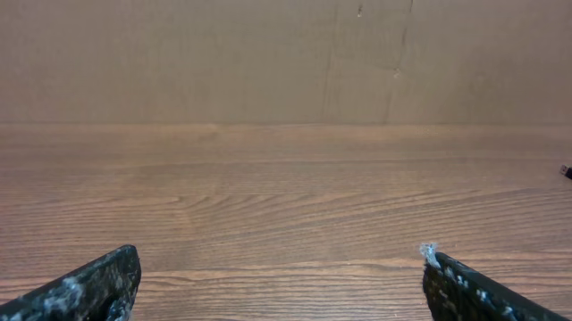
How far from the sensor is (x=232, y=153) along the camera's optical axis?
0.50 meters

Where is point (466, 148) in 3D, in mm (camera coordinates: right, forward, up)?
(348, 561, 25)

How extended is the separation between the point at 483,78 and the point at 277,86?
0.45 metres

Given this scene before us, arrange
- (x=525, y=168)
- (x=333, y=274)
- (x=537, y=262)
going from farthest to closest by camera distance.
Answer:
1. (x=525, y=168)
2. (x=537, y=262)
3. (x=333, y=274)

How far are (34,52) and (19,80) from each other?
2.67 inches

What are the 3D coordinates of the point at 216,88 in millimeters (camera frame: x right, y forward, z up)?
(-140, 580, 145)

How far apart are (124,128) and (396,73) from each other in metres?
0.56

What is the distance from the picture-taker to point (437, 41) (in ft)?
1.90

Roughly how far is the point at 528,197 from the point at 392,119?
0.979ft

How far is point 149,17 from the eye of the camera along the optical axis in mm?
505

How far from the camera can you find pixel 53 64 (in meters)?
0.53

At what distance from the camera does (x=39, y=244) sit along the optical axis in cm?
31.2

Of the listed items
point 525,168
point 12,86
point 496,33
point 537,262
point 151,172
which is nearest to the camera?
point 537,262

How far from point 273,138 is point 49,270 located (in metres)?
0.38

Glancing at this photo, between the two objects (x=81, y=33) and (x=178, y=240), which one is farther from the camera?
(x=81, y=33)

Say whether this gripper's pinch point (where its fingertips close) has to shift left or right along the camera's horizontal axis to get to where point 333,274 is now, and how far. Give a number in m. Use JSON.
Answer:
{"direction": "right", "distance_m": 0.049}

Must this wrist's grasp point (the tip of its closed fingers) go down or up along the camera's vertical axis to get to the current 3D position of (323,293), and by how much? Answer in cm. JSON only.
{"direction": "down", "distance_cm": 9.4}

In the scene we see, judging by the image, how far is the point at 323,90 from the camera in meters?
0.60

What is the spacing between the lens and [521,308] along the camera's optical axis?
0.198 ft

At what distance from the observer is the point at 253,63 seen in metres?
0.56

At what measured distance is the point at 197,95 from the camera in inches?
22.94

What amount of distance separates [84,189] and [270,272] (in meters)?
0.29

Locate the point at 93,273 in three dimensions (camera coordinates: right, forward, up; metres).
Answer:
(-0.049, 0.072, -0.028)

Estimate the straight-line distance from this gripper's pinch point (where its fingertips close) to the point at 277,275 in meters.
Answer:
0.21

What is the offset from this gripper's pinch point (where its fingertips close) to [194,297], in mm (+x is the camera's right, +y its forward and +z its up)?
(-85, 173, -93)

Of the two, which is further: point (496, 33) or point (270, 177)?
point (496, 33)

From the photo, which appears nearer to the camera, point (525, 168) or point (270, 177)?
point (270, 177)
